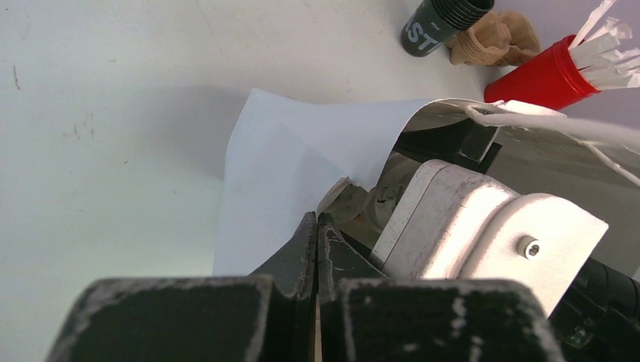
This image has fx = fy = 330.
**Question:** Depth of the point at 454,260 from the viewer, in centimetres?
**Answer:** 8.2

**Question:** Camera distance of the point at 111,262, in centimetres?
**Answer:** 29.8

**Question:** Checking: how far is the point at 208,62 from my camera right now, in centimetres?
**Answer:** 39.9

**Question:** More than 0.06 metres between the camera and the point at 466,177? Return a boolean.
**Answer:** True

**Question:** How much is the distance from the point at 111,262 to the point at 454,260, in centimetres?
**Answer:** 32.0

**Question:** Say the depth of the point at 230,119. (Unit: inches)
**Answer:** 15.4

